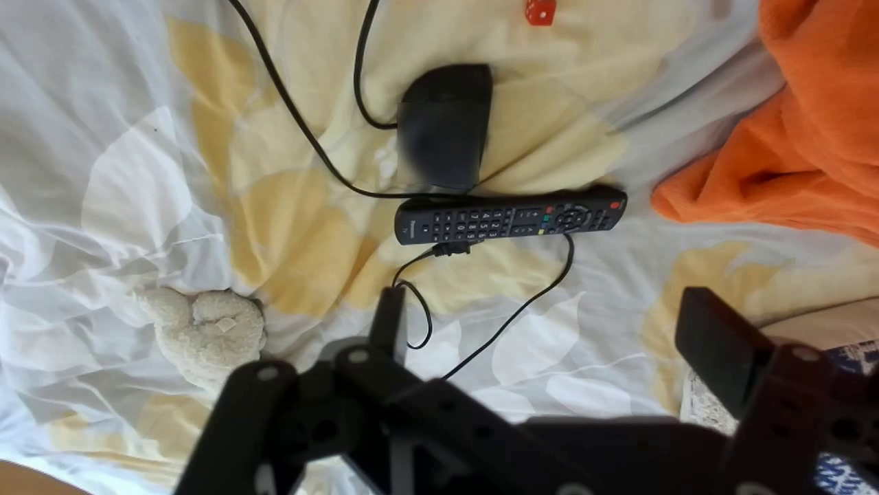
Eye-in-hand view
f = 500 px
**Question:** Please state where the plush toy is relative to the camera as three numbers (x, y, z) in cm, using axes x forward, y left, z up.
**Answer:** 52.6, 24.4, -8.5

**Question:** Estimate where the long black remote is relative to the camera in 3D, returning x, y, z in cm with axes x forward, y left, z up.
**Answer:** 44.7, -2.3, 2.7

